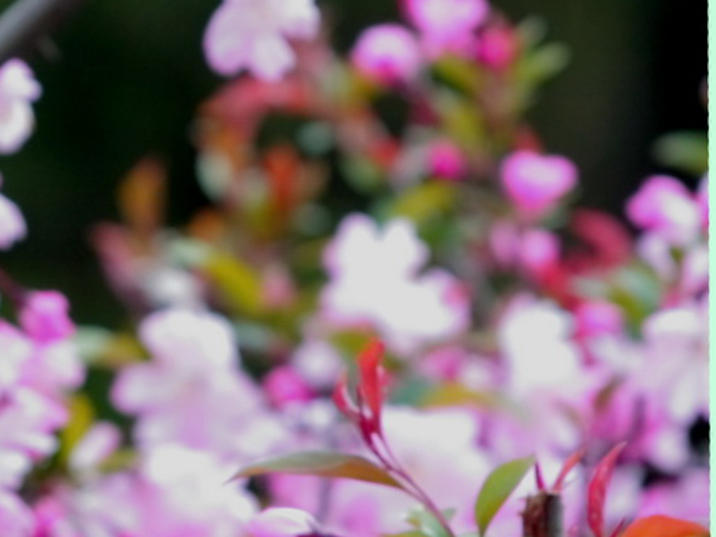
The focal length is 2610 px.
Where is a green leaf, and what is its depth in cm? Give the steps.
Position in the image: (323, 467)
Edges: (240, 470), (397, 480)
Span in pixels = sqrt((397 - 240)^2 + (480 - 470)^2) = 157 px
Real span ≈ 4.8 cm
Distance = focal length * real span / span in pixels = 2610 * 4.8 / 157 = 79.8 cm
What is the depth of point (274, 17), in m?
0.968
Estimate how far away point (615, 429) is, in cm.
111.4
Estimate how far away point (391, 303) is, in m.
1.184
